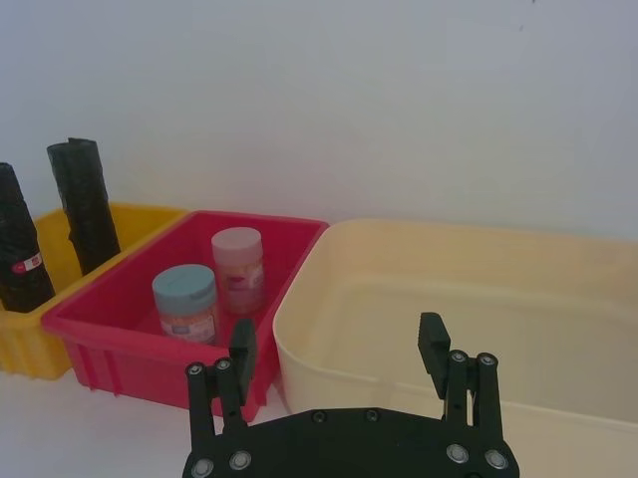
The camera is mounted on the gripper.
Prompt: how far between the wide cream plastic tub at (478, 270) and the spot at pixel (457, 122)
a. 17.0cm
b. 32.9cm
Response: a

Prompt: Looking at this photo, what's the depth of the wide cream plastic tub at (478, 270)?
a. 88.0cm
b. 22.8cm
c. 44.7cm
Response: c

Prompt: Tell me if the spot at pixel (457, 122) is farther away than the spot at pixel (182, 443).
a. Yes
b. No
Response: a

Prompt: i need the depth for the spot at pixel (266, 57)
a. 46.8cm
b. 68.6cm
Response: a

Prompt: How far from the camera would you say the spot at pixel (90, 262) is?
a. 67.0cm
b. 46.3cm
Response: b

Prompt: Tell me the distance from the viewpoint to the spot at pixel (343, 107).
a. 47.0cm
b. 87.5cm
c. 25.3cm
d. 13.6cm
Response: a

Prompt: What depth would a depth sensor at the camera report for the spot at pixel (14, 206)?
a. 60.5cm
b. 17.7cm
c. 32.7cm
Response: c

